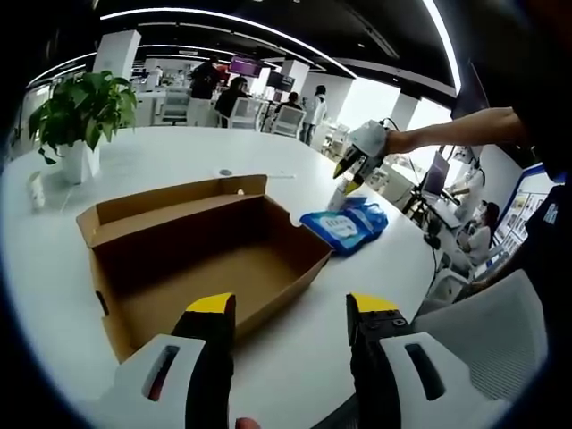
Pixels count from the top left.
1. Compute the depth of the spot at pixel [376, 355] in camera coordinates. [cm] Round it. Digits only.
5
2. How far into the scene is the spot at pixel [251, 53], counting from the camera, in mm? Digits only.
4999
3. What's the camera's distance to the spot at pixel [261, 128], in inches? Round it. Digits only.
122
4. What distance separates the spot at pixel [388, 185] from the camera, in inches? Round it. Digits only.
87
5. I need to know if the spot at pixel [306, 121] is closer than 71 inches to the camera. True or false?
False
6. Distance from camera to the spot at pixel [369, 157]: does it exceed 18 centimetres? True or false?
True
